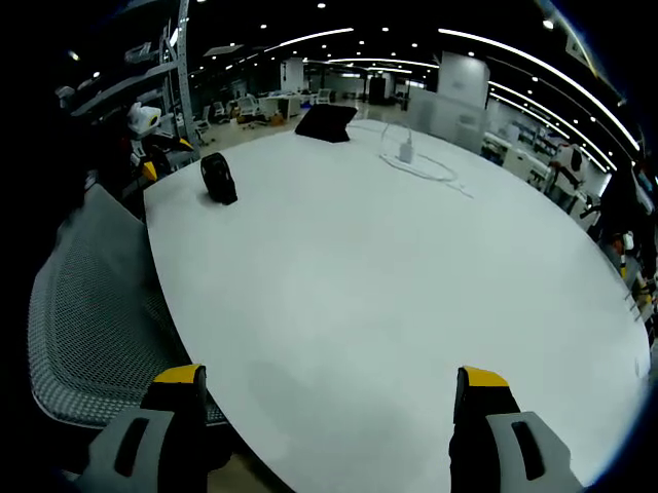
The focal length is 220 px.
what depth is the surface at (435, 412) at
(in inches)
Somewhere near 5.6 in.

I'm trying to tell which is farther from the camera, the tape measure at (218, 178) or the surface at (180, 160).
The farther one is the surface at (180, 160).

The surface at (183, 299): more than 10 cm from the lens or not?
Yes.

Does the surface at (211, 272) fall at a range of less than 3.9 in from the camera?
No.

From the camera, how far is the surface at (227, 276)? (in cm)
24.0 cm.

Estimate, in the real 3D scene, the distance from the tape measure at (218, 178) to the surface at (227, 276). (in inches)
About 8.8 in.

